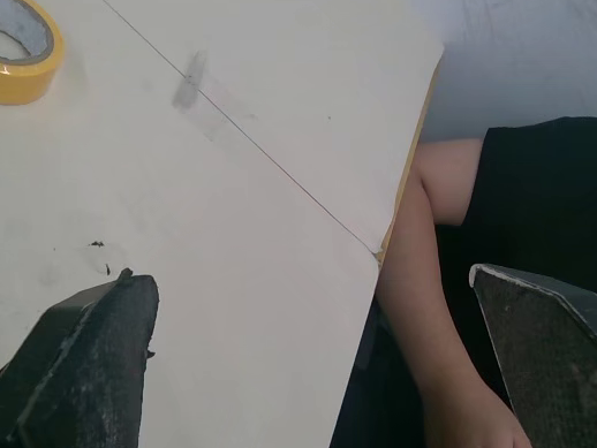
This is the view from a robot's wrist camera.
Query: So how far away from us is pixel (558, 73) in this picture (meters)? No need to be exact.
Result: It's 0.56 meters away.
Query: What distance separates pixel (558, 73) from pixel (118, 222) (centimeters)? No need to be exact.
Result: Best guess: 57 centimeters.
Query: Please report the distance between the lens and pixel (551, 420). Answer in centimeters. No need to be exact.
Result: The depth is 7 centimeters.
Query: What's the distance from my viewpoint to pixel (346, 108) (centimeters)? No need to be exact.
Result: Its depth is about 37 centimeters.
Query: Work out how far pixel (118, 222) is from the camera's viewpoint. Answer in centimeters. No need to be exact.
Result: Maybe 19 centimeters.
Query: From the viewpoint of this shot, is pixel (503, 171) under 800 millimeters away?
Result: Yes.
